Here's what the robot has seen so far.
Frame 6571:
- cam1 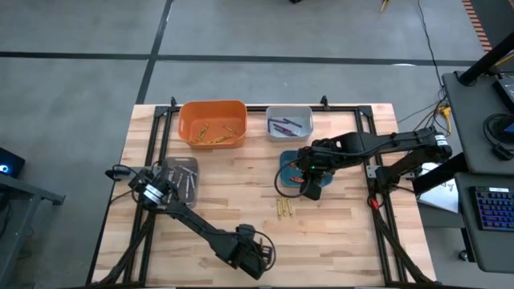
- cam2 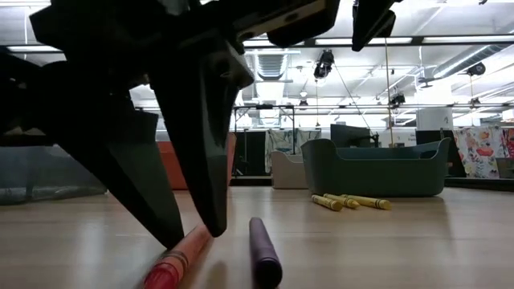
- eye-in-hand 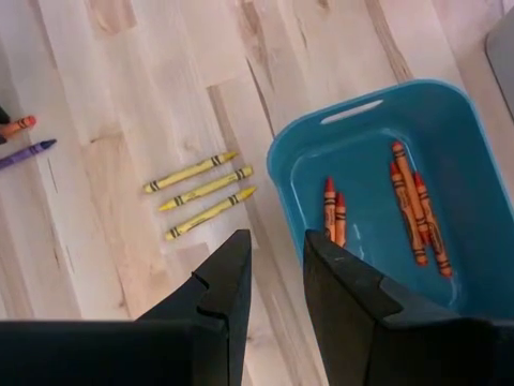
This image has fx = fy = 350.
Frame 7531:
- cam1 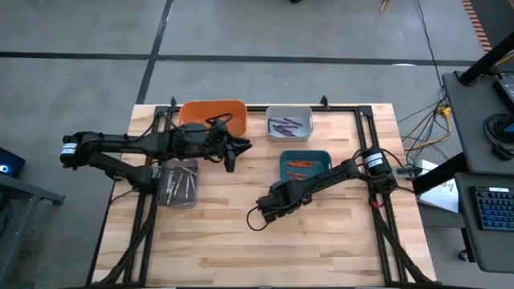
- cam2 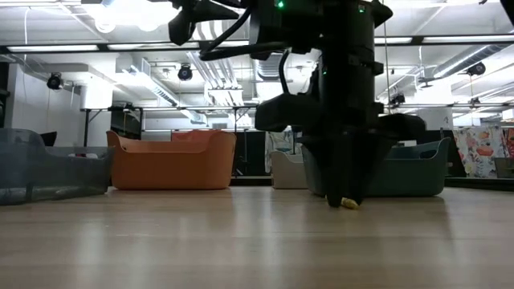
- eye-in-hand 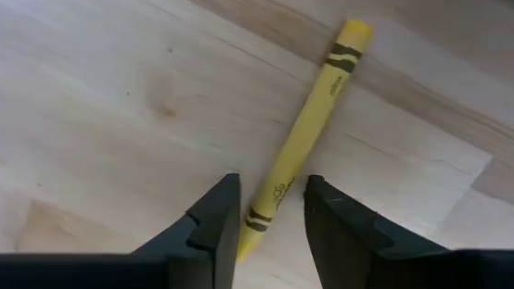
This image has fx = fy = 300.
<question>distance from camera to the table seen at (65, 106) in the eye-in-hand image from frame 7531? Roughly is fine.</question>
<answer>98 mm</answer>
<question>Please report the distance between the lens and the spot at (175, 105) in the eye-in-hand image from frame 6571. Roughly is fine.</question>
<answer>323 mm</answer>
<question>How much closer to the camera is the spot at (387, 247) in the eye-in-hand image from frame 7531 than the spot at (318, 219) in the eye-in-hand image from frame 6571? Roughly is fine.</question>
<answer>248 mm</answer>
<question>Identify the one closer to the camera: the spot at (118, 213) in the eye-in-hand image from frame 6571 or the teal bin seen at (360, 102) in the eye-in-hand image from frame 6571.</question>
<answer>The teal bin seen at (360, 102) in the eye-in-hand image from frame 6571</answer>
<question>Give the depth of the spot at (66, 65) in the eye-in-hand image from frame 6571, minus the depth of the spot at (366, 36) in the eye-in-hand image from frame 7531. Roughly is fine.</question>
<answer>238 mm</answer>
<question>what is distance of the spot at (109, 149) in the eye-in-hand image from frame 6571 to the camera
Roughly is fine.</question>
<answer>324 mm</answer>
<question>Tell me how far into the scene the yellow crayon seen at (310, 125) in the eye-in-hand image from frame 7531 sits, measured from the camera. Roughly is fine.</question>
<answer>98 mm</answer>
